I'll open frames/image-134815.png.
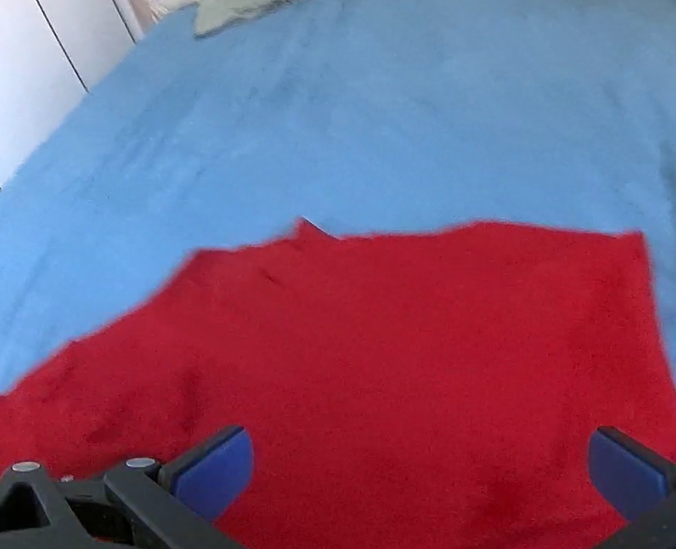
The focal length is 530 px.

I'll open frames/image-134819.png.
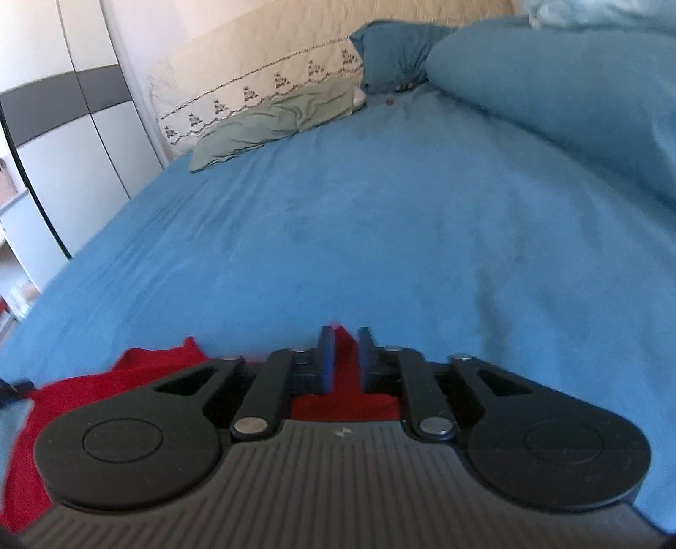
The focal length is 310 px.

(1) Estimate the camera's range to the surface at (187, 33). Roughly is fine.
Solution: Somewhere near 109 cm.
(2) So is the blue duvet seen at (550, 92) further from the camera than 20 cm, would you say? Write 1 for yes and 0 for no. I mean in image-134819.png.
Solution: 1
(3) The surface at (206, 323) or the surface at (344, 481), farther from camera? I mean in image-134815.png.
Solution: The farther one is the surface at (206, 323).
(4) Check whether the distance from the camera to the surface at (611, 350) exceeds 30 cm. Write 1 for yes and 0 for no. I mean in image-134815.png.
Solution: 0
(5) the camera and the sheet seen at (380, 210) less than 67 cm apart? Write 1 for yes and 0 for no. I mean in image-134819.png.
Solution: 1
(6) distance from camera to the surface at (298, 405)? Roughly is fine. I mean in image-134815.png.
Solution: Its depth is about 25 cm.
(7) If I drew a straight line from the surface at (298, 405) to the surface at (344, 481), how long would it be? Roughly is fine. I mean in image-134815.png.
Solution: I'd say 5 cm.
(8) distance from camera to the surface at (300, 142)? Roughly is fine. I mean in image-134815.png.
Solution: 47 cm or so.
